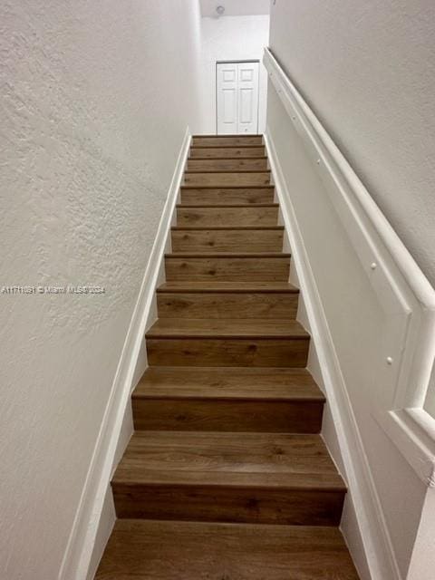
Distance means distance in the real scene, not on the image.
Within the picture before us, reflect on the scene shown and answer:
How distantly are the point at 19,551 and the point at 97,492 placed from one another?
1.05 feet

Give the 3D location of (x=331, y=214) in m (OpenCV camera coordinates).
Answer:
(0.44, -0.29, 1.11)

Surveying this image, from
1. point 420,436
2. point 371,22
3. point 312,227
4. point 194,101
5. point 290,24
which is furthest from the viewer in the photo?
point 194,101

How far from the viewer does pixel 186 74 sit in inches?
107

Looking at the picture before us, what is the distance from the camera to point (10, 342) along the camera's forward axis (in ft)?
1.86

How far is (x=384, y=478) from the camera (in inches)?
29.1

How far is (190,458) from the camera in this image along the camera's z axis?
1042mm

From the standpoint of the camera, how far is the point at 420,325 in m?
0.57

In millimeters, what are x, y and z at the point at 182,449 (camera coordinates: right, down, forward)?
(-131, 596, 1081)

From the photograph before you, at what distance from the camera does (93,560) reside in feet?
2.69

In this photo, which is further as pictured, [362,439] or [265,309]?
[265,309]

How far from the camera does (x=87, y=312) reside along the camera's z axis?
2.85ft

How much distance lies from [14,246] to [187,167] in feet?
7.22

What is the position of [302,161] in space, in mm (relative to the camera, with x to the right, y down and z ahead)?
(445, -674, 1516)

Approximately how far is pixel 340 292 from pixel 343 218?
29cm

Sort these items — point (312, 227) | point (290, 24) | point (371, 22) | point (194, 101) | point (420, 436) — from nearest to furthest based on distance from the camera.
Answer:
point (420, 436) < point (371, 22) < point (312, 227) < point (290, 24) < point (194, 101)

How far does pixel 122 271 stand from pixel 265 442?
87 centimetres

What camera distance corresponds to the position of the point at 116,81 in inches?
42.4

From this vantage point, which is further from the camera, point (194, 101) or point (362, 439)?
point (194, 101)

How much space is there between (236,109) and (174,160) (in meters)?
3.36

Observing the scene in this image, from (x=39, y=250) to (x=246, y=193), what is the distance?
5.63 feet

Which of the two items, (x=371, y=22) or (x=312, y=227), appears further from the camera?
(x=312, y=227)

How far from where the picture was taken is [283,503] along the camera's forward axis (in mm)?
945
